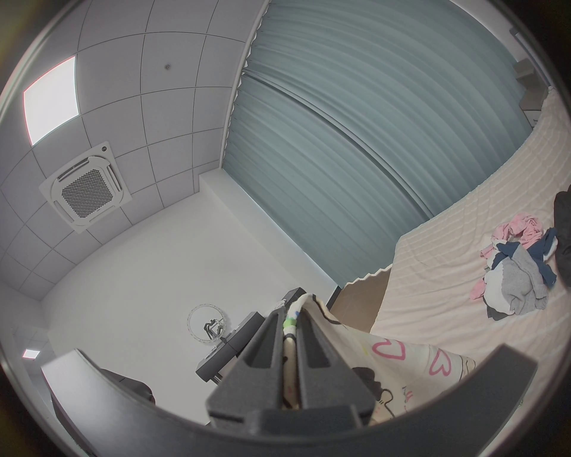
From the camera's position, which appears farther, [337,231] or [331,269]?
[331,269]

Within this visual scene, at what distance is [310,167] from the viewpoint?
157.3cm

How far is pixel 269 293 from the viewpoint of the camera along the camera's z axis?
215.0 centimetres

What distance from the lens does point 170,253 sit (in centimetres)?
188.9

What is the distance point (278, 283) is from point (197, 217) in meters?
1.68

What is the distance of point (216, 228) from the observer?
2345 mm

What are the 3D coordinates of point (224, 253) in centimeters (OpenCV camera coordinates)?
(-93.0, 37.1, 220.5)

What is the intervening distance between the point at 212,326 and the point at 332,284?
1796 millimetres

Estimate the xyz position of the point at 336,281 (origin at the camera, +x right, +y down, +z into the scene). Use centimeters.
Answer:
(77.3, 80.7, 221.5)

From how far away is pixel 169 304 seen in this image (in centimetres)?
156.7

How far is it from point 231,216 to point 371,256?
1998 millimetres

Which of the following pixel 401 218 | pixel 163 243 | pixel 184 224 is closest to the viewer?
pixel 401 218

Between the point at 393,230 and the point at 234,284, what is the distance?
2.07 m

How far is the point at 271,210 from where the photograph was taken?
7.587ft

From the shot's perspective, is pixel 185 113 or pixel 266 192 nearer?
pixel 185 113

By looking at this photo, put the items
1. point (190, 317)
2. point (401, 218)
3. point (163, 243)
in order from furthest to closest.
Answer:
point (163, 243) → point (190, 317) → point (401, 218)

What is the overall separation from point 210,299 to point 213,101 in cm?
255.5

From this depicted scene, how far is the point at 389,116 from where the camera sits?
88.0 cm

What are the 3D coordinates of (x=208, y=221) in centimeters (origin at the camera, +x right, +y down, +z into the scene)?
(-127.6, -11.2, 235.7)

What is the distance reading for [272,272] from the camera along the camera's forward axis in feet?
7.54

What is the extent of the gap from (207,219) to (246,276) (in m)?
1.13

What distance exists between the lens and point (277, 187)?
2003 mm

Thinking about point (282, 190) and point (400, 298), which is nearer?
point (400, 298)
